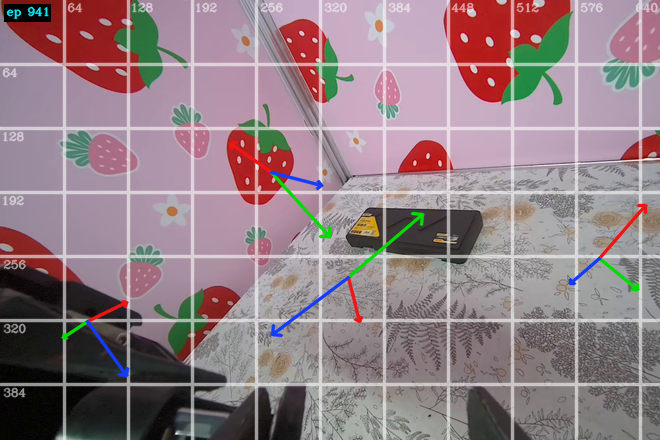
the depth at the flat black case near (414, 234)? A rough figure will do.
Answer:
0.47 meters
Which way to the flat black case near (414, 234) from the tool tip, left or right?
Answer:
Right
